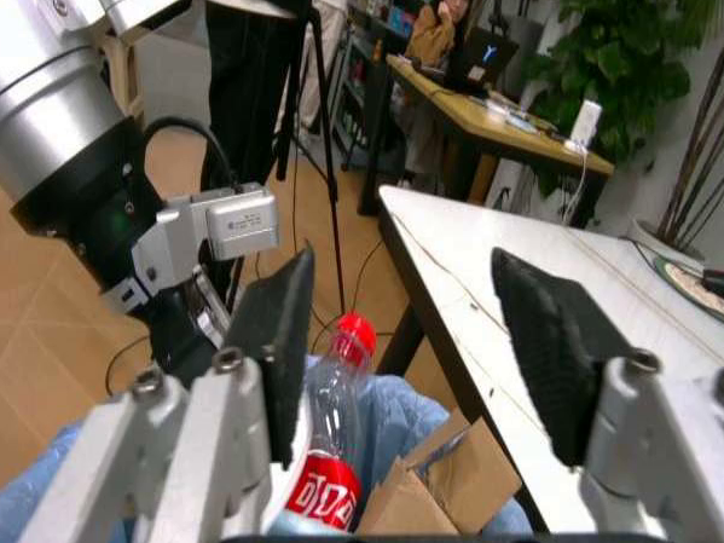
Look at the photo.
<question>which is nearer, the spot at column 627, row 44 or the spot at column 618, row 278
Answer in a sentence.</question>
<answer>I'd say the spot at column 618, row 278.</answer>
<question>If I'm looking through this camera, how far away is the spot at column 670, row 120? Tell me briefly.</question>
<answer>About 252 centimeters.</answer>
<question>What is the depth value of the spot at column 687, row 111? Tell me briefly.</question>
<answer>Estimated at 244 centimeters.</answer>
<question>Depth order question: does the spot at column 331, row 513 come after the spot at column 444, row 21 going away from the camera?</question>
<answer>No.</answer>
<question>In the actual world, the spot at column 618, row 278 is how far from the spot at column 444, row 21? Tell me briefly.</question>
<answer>Approximately 185 centimeters.</answer>
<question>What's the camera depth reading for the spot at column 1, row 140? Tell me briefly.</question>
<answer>Estimated at 18 centimeters.</answer>
